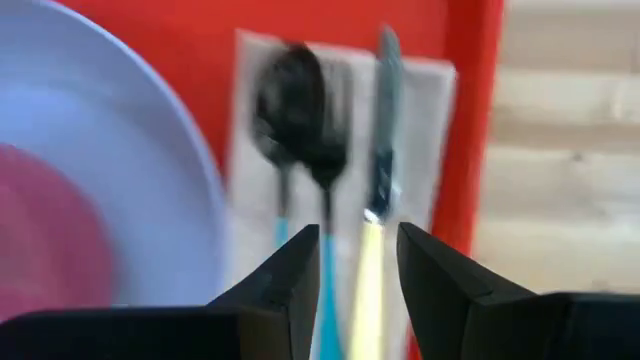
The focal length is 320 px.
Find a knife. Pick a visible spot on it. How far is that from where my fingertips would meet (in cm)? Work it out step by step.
Where the fingertips would meet: pixel (356, 235), depth ≈ 10.9 cm
Knife: pixel (372, 241), depth ≈ 18.7 cm
Forward = object depth - fingertip depth = 18.7 - 10.9 = 7.8 cm
Right of the fingertips ≈ 1.7 cm
Down from the fingertips ≈ 1.7 cm
Distance = √(forward² + right² + down²) = √(7.8² + 1.7² + 1.7²) = 8.2 cm
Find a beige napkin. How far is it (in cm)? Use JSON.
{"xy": [430, 75], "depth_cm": 16.6}
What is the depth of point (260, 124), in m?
0.179
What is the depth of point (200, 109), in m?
0.188
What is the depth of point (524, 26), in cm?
17.4
